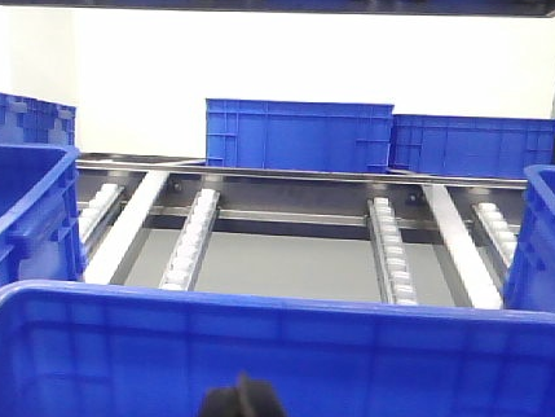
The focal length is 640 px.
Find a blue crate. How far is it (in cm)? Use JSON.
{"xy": [251, 134], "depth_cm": 149.7}
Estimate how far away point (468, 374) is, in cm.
47.7
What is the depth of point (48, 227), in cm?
67.8
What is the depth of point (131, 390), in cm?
51.7
